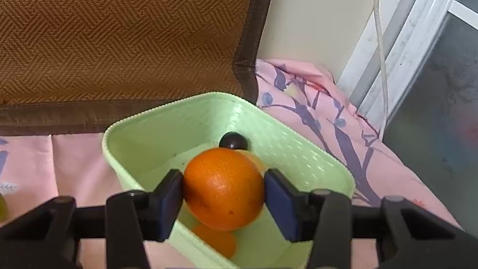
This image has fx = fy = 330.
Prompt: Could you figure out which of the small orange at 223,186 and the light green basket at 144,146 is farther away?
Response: light green basket

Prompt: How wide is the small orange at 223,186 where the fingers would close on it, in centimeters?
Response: 3.5

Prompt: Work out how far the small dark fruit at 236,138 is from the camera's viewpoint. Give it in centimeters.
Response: 32.6

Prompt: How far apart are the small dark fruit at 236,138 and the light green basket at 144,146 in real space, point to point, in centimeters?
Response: 9.4

